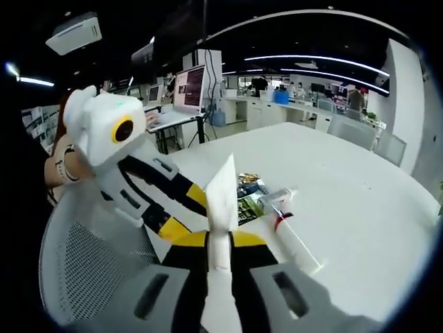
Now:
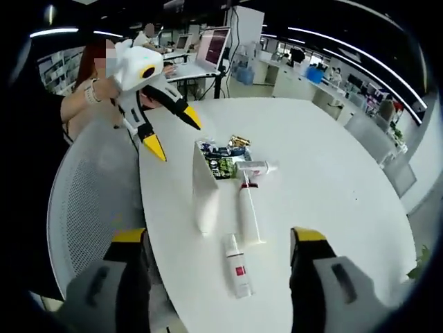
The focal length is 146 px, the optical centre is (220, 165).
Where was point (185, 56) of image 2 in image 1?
[159, 108]
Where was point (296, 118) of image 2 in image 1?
[286, 140]
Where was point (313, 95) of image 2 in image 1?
[286, 116]
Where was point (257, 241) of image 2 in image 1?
[317, 267]
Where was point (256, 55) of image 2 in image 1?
[222, 95]
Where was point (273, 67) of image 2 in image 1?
[240, 102]
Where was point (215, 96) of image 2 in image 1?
[200, 141]
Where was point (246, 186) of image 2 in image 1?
[281, 218]
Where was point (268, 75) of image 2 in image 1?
[238, 112]
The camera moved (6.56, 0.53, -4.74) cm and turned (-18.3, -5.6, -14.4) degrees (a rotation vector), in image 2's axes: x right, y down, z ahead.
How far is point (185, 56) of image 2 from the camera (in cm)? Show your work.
Match in image 1: (159, 108)
Lens distortion: too large to triangulate
Depth ≈ 115.8 cm
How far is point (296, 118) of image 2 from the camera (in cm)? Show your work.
Match in image 1: (286, 140)
Lens distortion: too large to triangulate
Depth ≈ 62.7 cm
